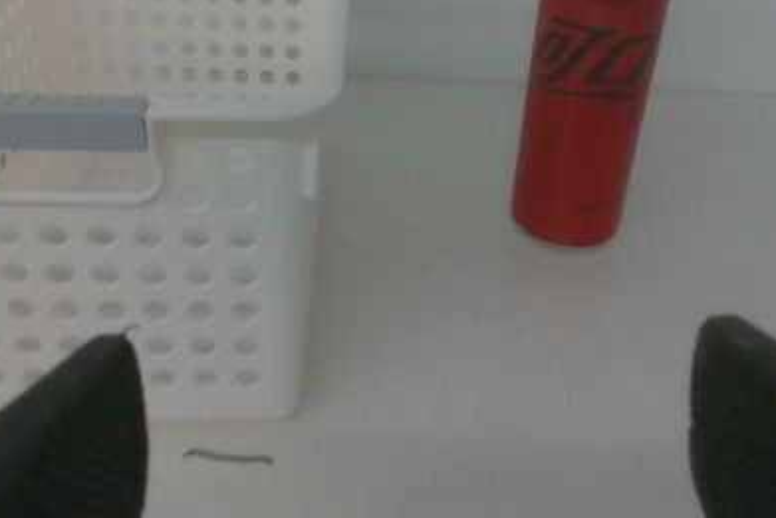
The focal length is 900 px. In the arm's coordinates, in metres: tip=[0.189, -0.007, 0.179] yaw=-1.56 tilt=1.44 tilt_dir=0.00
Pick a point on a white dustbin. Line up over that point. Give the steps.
White dustbin: at (52, 233)
Where the gripper would land: below the image
Offset right in the image ≈ -0.107 m
Offset up in the image ≈ 0.156 m
Image right, in the arm's axes = (cos(yaw), sin(yaw)) = (cos(-1.56), sin(-1.56)) = (0.011, -1.000)
Image up, in the arm's axes = (-sin(yaw), cos(yaw)) = (1.000, 0.011)
Move = offset right × image right + offset up × image up = -0.107 × (0.011, -1.000) + 0.156 × (1.000, 0.011) = (0.155, 0.109) m
Target = tip + move = (0.189, -0.007) + (0.155, 0.109) = (0.344, 0.102) m
Distance to move = √(0.155² + 0.109²) = 0.189 m
Lined up already (within 0.02 m)? 0.189 ≥ 0.02, so no
